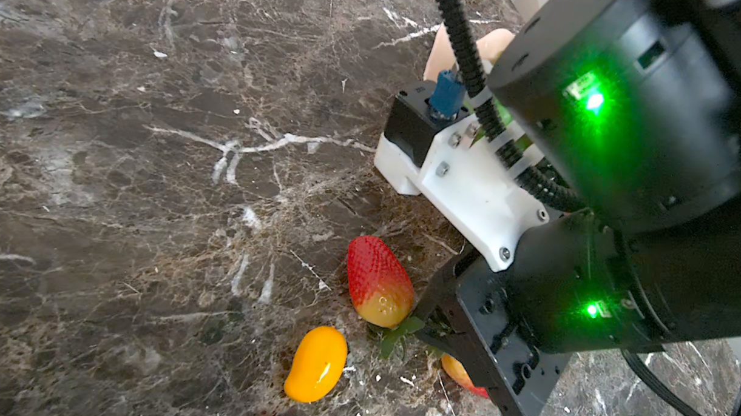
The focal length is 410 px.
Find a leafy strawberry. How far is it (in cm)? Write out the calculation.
Pixel: (377, 281)
Edge pixels: (355, 239), (398, 325)
Span in pixels = sqrt((398 - 355)**2 + (325 - 239)**2) = 96 px
Physical span ~ 6.0 cm
Depth = focal length * physical span / span in pixels = 410 * 6.0 / 96 = 25.6 cm
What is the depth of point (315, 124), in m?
0.317
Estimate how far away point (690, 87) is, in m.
0.097
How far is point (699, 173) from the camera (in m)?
0.105
